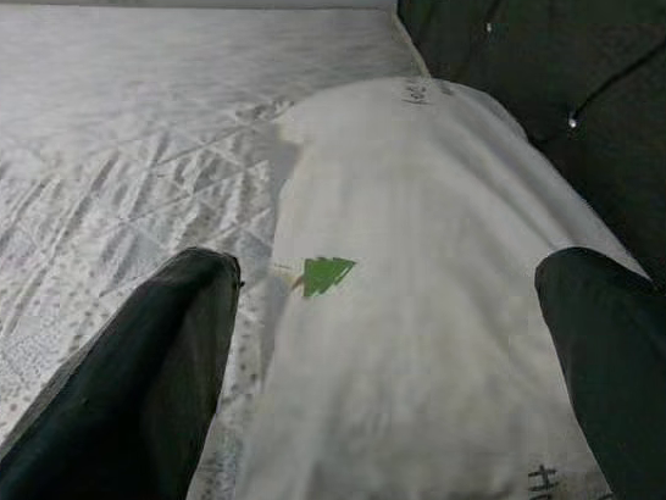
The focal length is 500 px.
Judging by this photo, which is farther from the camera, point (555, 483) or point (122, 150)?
point (122, 150)

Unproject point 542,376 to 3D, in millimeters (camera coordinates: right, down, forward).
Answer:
(136, 82, 321)

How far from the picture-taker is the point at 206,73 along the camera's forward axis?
100.7 cm

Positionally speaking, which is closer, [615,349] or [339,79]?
[615,349]

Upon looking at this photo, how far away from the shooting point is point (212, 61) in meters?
1.050

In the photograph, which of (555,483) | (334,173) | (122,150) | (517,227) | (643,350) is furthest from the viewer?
(122,150)

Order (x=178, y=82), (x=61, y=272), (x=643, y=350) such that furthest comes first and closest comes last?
(x=178, y=82)
(x=61, y=272)
(x=643, y=350)

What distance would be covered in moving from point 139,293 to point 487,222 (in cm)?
35.5

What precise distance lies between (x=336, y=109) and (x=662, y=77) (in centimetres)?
33.2

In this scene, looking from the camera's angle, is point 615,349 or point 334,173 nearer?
point 615,349

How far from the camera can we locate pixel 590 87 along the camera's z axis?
1.554 ft

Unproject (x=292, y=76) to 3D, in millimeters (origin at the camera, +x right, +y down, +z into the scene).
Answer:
(-82, -354, 1005)

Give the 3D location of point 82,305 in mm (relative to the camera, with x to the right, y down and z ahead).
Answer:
(-269, 59, 549)

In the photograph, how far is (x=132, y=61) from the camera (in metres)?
1.048

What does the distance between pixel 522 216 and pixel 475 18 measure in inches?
19.59

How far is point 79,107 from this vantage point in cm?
88.9

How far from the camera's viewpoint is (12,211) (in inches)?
26.29

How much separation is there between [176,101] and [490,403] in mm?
798

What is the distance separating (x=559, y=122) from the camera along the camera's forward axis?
0.536m

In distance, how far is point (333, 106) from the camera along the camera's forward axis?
23.40 inches

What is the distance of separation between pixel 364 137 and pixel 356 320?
0.223 metres

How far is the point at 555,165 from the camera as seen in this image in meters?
0.544

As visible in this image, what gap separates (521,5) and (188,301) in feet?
2.196
